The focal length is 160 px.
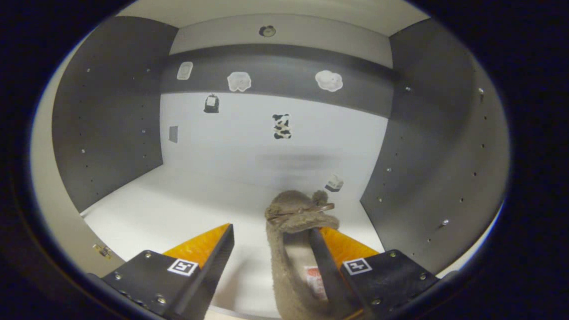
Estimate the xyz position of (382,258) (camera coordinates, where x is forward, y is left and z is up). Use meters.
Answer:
(0.069, -0.063, -0.068)

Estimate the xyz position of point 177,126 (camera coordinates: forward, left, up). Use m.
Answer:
(0.290, 0.233, 0.084)

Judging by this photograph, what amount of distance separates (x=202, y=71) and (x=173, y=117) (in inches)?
5.23

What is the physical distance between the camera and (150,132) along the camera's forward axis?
267mm

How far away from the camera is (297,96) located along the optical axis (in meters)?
0.257

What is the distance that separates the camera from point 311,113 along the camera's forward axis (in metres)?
0.267

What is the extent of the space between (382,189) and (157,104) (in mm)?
513

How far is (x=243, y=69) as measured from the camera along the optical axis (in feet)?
0.792

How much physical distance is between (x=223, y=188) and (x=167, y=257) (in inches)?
9.72

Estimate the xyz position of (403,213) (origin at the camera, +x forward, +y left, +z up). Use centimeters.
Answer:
(17.7, -17.7, -8.7)

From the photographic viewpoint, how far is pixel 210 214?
226 mm

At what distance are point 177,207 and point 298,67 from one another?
13.47 inches

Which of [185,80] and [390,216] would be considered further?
[185,80]

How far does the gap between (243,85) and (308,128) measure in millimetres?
147

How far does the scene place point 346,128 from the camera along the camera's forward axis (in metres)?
0.272

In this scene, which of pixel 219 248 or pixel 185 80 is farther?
pixel 185 80

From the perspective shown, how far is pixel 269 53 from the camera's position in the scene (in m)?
0.228

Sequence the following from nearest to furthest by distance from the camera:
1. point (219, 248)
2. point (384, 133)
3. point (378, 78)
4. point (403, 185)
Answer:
point (219, 248)
point (403, 185)
point (378, 78)
point (384, 133)

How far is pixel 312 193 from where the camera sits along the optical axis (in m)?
0.328

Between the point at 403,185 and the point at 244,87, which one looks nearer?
the point at 403,185

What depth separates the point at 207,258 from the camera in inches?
3.08

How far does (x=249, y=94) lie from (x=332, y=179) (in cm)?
24.3

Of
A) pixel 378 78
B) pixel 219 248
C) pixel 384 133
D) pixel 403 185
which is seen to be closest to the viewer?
pixel 219 248
